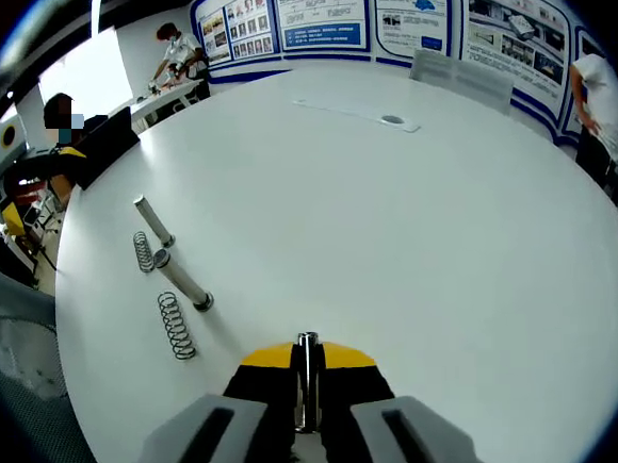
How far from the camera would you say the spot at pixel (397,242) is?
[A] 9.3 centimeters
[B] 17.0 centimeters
B
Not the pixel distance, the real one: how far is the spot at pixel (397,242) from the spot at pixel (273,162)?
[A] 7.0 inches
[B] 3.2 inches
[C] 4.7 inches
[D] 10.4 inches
A
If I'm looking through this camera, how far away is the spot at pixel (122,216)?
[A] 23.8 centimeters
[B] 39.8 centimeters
A
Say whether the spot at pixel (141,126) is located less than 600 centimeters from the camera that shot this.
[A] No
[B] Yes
B
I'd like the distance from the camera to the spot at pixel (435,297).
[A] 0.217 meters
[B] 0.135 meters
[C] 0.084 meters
B
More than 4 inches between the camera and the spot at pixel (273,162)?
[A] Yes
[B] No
A
